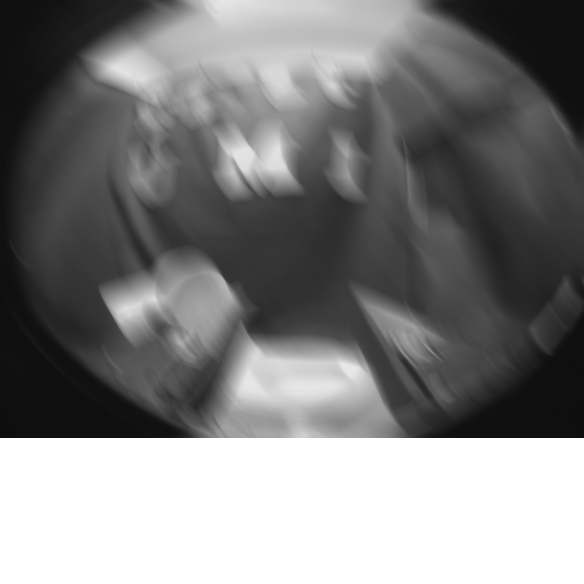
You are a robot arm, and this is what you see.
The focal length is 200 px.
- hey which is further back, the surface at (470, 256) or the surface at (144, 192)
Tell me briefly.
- Looks like the surface at (144, 192).
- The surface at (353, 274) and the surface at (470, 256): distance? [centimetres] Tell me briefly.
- Estimated: 67.3 centimetres.
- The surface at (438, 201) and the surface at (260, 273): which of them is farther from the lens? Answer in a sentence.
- The more distant is the surface at (260, 273).
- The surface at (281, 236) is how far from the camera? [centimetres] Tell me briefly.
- Maybe 103.1 centimetres.
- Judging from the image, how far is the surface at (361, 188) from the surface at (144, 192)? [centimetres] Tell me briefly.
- About 134.6 centimetres apart.
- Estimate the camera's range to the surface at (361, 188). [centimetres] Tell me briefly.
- Looks like 99.1 centimetres.
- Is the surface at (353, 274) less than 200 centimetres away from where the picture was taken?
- Yep.
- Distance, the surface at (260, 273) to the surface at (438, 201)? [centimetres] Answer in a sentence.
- That's roughly 100.1 centimetres.
